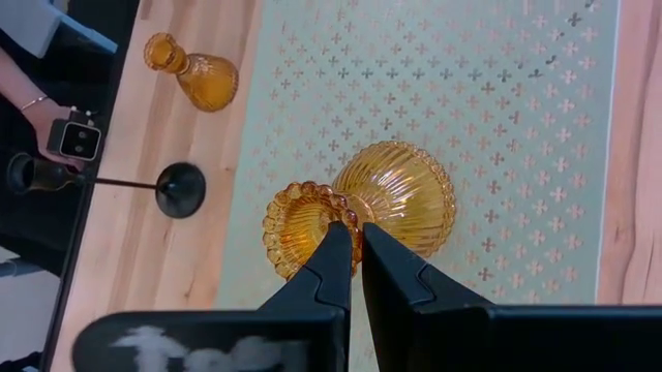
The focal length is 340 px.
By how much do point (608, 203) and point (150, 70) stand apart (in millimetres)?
535

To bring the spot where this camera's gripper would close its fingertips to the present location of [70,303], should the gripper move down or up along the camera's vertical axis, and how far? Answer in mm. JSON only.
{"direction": "down", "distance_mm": 139}

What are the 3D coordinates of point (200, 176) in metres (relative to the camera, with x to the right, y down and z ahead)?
(-0.155, -0.010, 0.402)

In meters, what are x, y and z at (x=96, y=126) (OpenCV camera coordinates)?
(-0.309, -0.077, 0.442)

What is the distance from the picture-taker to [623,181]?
28.4 cm

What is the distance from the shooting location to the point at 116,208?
1.441 ft

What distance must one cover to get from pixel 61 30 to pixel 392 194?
3.304 ft

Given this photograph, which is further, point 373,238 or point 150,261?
point 150,261

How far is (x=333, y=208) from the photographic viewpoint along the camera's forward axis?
0.12 meters

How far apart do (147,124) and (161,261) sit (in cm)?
18.0

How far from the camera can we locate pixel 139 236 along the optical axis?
424 mm

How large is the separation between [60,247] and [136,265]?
46.4cm

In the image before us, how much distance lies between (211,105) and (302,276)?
1.236 feet

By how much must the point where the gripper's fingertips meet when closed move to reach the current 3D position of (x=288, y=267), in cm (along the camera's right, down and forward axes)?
(-2.5, 1.1, 1.0)

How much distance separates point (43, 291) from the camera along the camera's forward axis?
2.793 ft

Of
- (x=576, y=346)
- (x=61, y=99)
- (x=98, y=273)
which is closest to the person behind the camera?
(x=576, y=346)

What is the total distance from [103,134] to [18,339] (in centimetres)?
81.5

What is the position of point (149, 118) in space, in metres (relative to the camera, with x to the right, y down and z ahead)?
(-0.237, -0.088, 0.440)

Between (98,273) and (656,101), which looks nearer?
(656,101)

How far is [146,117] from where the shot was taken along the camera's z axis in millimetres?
442

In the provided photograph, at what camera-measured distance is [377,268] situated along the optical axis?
8.1cm

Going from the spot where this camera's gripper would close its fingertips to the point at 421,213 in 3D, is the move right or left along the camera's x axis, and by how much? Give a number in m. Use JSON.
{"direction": "right", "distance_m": 0.024}

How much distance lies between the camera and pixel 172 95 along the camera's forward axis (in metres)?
0.43

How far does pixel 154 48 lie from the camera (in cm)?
33.1

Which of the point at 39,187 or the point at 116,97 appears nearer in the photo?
the point at 39,187

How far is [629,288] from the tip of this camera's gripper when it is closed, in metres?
0.30

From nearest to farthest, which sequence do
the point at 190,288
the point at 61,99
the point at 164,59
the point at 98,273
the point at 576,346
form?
the point at 576,346, the point at 164,59, the point at 190,288, the point at 98,273, the point at 61,99
